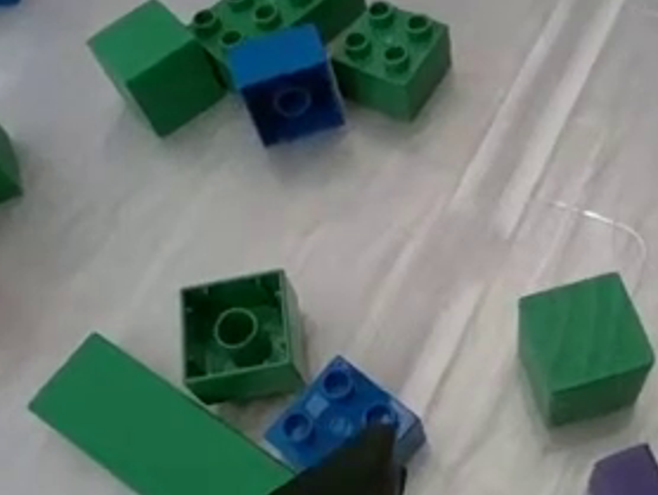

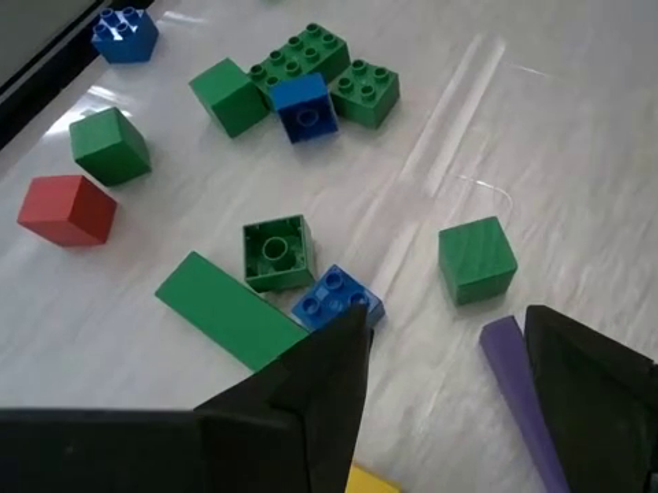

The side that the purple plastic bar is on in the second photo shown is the right.
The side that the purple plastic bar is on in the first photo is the right.
